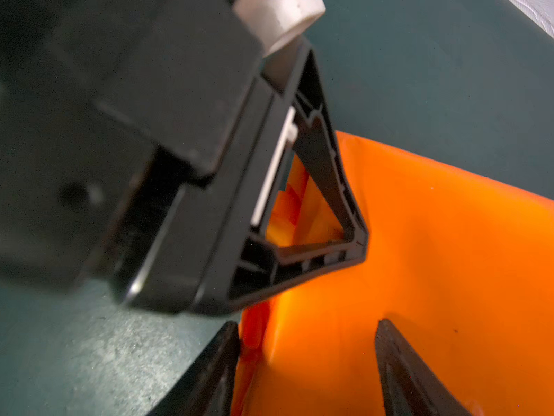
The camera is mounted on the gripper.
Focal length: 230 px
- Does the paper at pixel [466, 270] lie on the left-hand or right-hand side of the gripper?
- right
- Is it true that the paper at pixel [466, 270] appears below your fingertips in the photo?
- no
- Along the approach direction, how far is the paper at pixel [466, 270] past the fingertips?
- 34 millimetres
